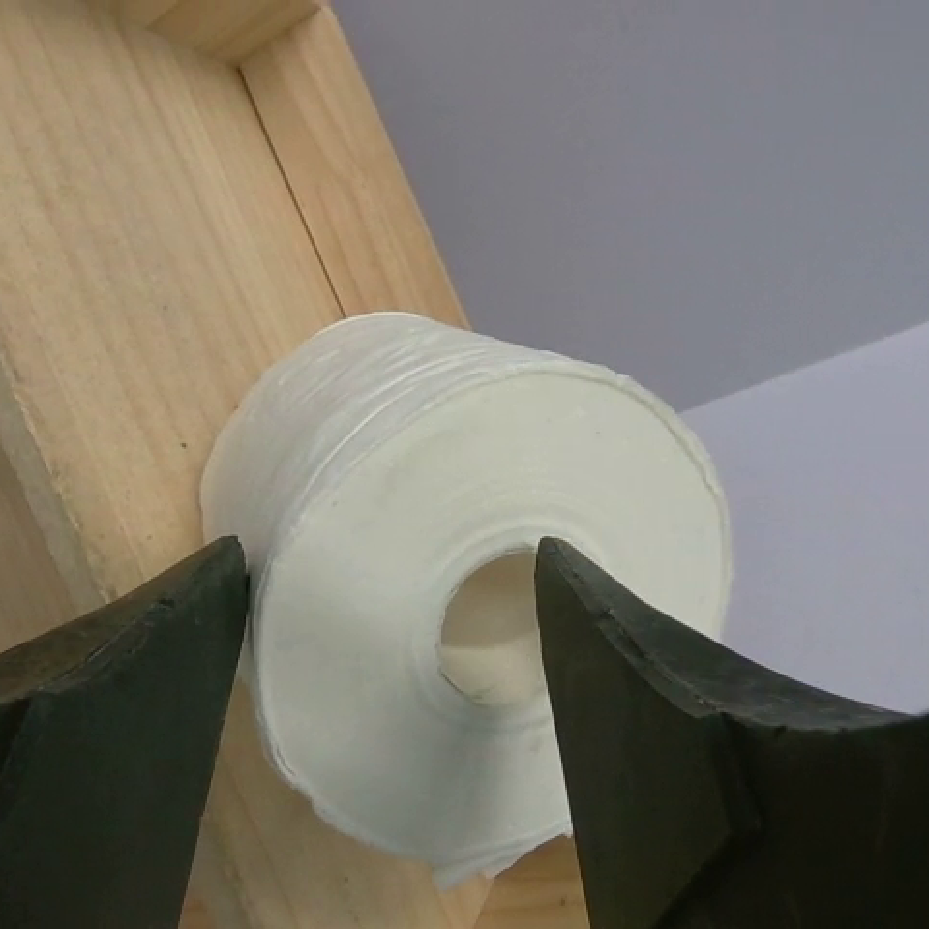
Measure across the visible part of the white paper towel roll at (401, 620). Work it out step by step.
True size ~ 10.1 cm
Edge pixels: (283, 777), (593, 367)
Apparent size = sqrt((593 - 283)**2 + (777 - 367)**2) = 514 px
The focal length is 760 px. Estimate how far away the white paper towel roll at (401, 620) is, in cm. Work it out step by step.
Distance from the camera = focal length * true size / apparent size = 760 * 10.1 / 514 = 14.9 cm
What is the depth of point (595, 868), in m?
0.10
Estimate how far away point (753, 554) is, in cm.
47.8
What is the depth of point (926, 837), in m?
0.04
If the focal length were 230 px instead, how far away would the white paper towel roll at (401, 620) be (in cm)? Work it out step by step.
Distance from the camera = focal length * true size / apparent size = 230 * 10.1 / 514 = 4.5 cm
